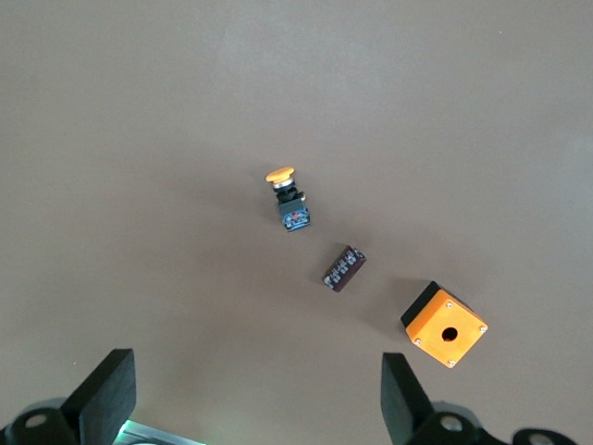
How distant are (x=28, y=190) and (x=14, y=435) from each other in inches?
22.43

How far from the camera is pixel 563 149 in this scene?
22.26 inches

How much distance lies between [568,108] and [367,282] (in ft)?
1.164

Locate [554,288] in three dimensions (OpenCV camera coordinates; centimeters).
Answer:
(37.5, 9.6, 61.7)

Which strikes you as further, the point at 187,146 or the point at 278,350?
the point at 278,350

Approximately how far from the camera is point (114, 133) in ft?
1.820

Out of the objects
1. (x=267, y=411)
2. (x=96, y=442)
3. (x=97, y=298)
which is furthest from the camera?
(x=267, y=411)

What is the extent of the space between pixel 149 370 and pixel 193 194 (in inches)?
11.33

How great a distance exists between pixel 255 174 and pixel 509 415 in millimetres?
547

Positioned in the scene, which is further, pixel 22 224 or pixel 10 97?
pixel 22 224

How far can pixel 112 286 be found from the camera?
61.2 cm

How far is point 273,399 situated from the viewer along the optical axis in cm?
66.2

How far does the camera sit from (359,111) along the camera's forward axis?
0.550m

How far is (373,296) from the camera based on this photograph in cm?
61.8

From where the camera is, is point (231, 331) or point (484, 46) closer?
point (484, 46)

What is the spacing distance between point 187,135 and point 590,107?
0.534 m

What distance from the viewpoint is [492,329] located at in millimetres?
633

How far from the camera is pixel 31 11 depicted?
1.688ft

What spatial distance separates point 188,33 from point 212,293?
1.168 ft

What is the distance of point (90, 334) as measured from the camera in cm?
63.1

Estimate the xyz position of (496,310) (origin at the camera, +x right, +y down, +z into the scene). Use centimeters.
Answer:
(29.4, 13.0, 62.5)

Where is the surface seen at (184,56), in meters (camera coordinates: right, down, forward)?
(-0.144, -0.214, 0.531)

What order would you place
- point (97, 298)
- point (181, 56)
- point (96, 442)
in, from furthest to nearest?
point (97, 298) → point (181, 56) → point (96, 442)
